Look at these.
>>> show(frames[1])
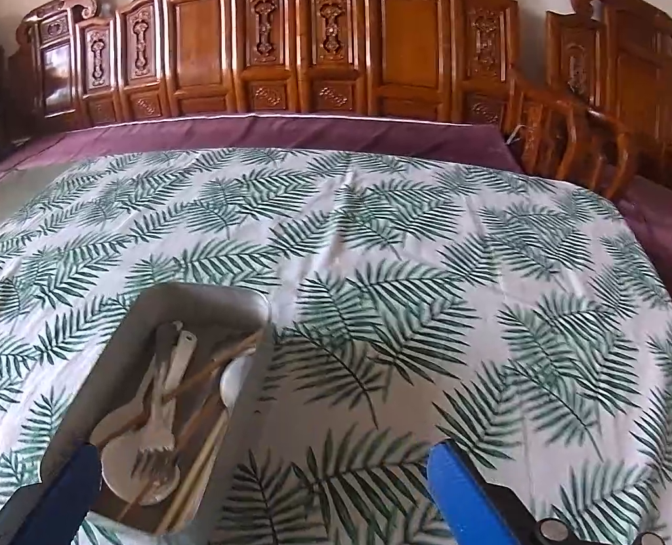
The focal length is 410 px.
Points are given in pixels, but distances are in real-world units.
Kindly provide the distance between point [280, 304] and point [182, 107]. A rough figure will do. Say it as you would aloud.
one thousand two hundred thirty-one millimetres
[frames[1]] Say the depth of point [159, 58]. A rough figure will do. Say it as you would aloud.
one thousand two hundred forty-seven millimetres
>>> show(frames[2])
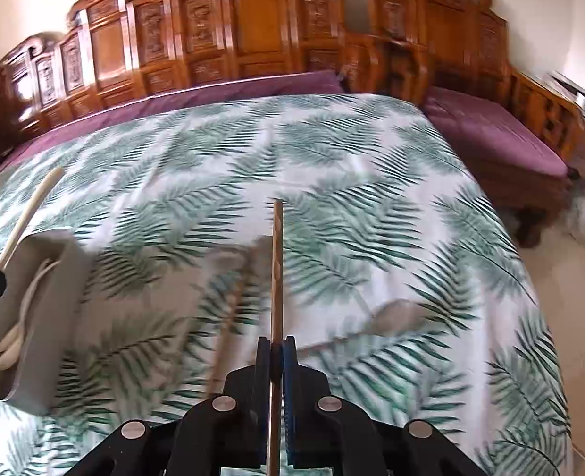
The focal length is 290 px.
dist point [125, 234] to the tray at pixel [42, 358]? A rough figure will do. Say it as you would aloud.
one hundred eighty-five millimetres
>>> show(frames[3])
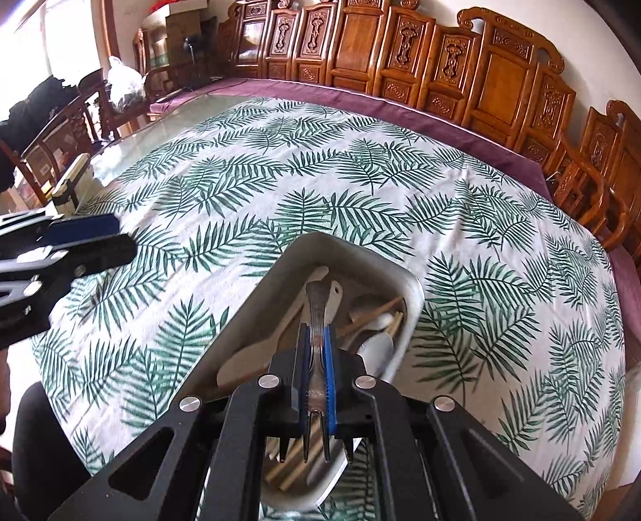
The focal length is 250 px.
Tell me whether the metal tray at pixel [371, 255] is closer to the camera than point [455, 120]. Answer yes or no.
yes
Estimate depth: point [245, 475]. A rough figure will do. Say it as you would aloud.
forty millimetres
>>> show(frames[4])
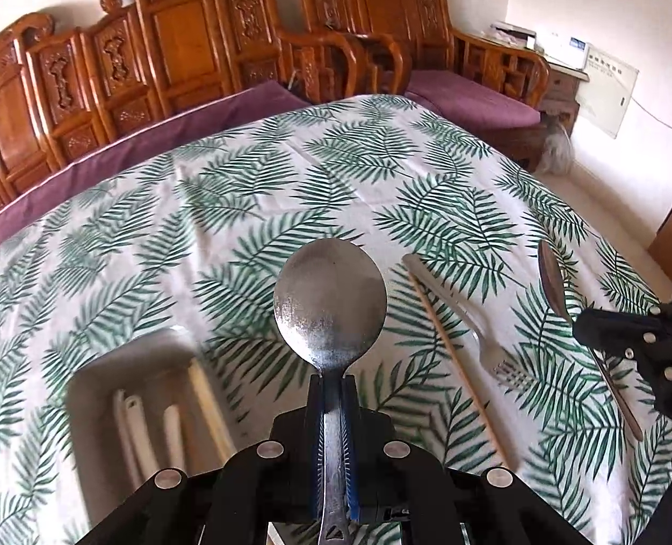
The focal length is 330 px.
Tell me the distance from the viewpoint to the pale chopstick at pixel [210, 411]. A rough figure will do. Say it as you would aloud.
two hundred twenty-five millimetres
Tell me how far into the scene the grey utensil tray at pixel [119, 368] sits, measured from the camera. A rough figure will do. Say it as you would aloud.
two hundred twelve millimetres
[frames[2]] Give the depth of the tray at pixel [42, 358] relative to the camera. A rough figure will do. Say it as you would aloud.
one hundred seventy-seven millimetres
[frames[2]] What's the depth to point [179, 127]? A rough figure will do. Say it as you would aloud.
five hundred twenty-five millimetres
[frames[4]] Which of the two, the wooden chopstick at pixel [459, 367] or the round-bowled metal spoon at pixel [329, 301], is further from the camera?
the wooden chopstick
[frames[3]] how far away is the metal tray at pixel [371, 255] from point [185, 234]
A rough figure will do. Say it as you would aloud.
two hundred thirty-five millimetres
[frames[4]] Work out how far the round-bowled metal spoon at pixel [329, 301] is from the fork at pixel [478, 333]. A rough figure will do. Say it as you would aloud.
one hundred ninety-five millimetres
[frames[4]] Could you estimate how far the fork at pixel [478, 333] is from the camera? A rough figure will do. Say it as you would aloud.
two hundred sixty-eight millimetres
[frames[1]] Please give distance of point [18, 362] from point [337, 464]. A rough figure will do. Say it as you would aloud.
three hundred forty-four millimetres
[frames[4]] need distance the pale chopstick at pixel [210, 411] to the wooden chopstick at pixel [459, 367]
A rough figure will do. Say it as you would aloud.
two hundred three millimetres
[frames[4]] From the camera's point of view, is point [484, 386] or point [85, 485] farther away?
point [484, 386]
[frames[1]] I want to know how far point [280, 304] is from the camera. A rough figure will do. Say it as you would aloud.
three hundred ninety-four millimetres
